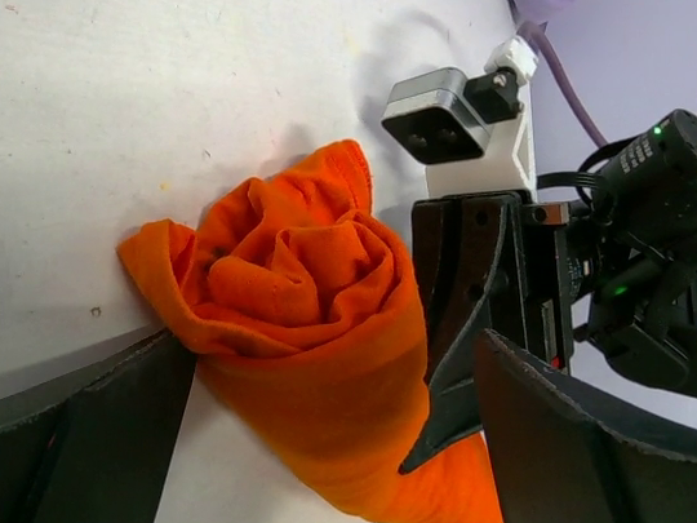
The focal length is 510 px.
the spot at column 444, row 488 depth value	22 centimetres
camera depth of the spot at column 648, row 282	27 centimetres
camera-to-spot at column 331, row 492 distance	18 centimetres
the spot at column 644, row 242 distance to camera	26 centimetres
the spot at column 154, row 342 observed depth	12 centimetres
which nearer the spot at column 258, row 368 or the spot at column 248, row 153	the spot at column 258, row 368
